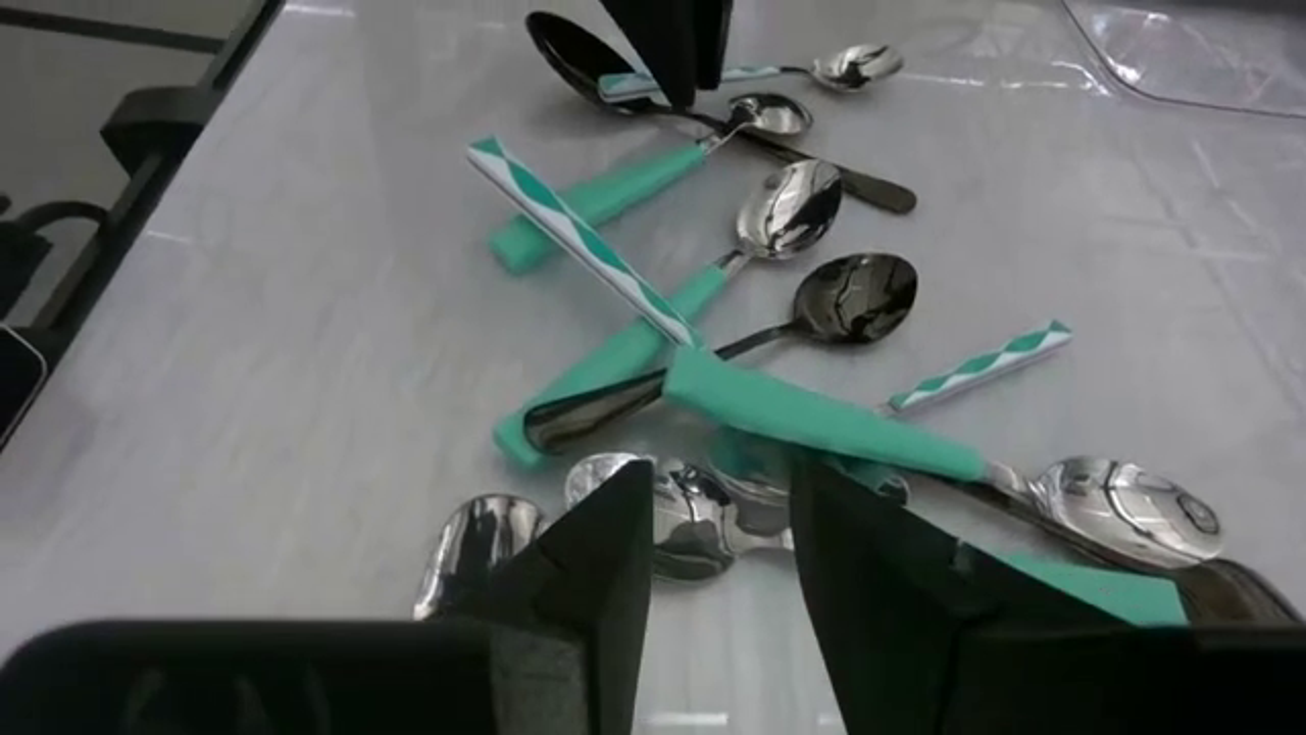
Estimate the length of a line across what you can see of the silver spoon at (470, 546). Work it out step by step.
Real size ≈ 3.8 cm
Opposite edges: (416, 597), (523, 499)
Apparent size = √((523 − 416)² + (597 − 499)²) = 145 px
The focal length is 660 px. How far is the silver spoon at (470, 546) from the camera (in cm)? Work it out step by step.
Distance = focal length × real size / apparent size = 660 × 3.8 / 145 = 17.3 cm
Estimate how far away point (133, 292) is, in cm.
22.7
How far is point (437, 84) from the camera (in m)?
0.318
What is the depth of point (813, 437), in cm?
21.3
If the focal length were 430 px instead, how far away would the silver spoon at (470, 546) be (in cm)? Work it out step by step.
Distance = focal length × real size / apparent size = 430 × 3.8 / 145 = 11.3 cm
